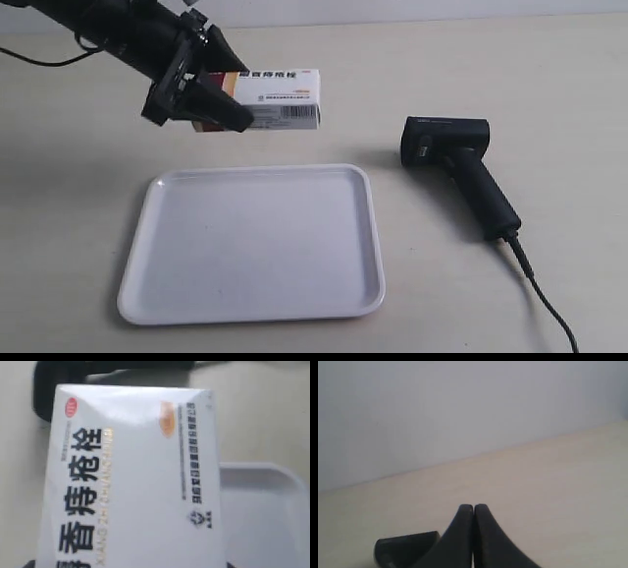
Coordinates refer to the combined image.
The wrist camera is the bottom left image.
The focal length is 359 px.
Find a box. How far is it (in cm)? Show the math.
Pixel: (132, 501)
Edge pixels: (41, 533), (221, 533)
Size in pixels = 221 - 41 = 180 px
Physical size ~ 5.1 cm
Depth = focal length * physical size / size in pixels = 359 * 5.1 / 180 = 10.2 cm
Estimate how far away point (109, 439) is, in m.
0.110
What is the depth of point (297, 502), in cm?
29.3
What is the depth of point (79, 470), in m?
0.107
